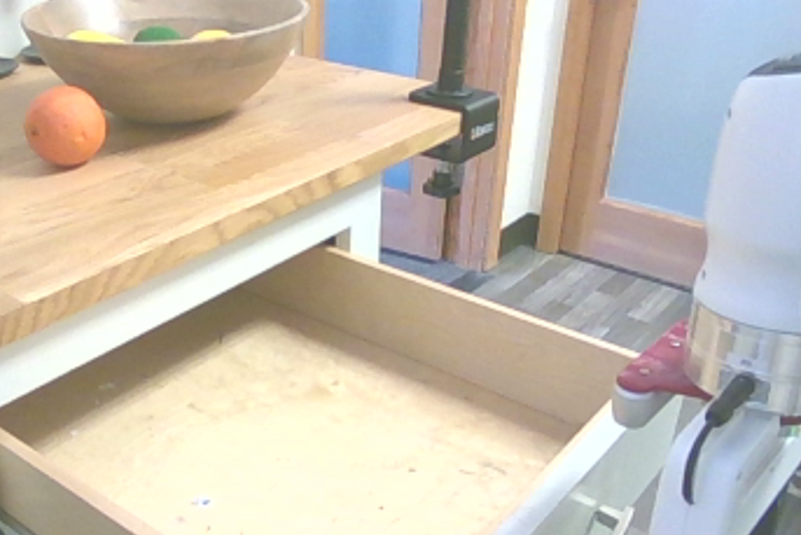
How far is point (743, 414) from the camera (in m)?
0.47
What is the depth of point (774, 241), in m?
0.44
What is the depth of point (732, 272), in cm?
46.4
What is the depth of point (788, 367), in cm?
45.6
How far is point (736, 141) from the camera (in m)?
0.45
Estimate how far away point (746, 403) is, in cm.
46.5
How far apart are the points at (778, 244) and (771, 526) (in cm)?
22.5
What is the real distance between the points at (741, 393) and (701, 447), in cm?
4.6
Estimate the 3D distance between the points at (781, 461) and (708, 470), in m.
0.09
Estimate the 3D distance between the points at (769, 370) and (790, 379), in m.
0.01
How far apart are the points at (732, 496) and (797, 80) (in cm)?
19.7
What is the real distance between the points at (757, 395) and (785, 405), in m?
0.01
